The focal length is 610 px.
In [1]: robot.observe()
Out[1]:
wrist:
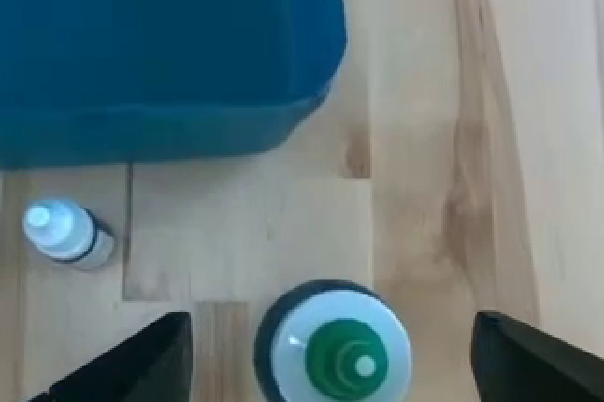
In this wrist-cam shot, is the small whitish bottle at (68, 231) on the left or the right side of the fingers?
left
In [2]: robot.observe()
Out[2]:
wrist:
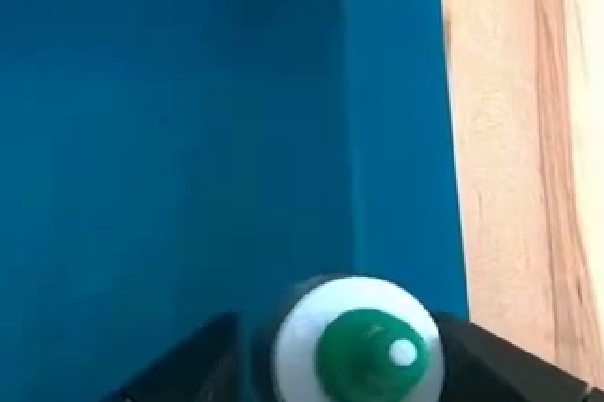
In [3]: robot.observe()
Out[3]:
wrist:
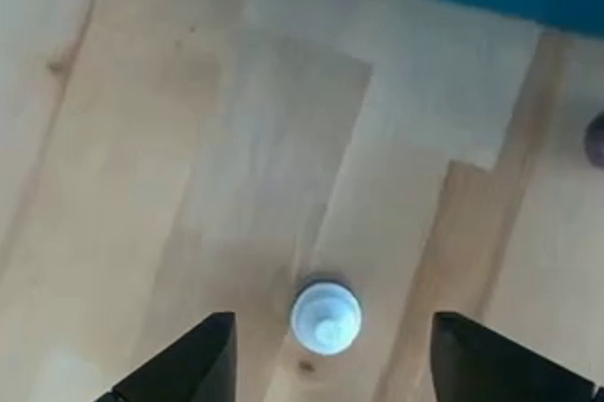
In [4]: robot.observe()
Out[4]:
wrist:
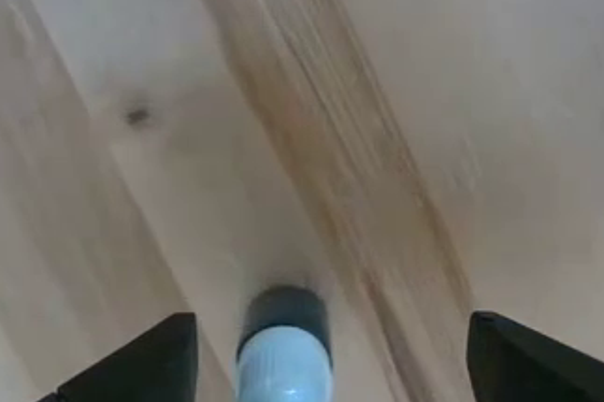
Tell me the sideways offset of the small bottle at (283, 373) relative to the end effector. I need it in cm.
1.1 centimetres left
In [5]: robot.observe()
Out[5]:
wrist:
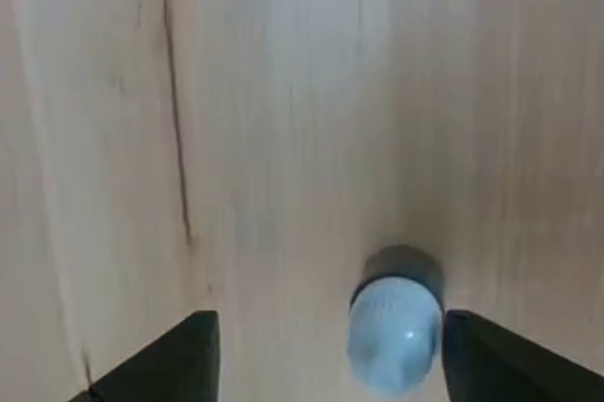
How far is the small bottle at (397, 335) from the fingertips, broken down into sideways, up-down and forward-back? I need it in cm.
0.8 centimetres right; 0.4 centimetres up; 0.2 centimetres back
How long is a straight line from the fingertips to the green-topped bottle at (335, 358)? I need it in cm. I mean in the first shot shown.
approx. 0.4 centimetres
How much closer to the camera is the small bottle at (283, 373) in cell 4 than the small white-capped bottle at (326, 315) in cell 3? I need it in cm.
4.3 centimetres
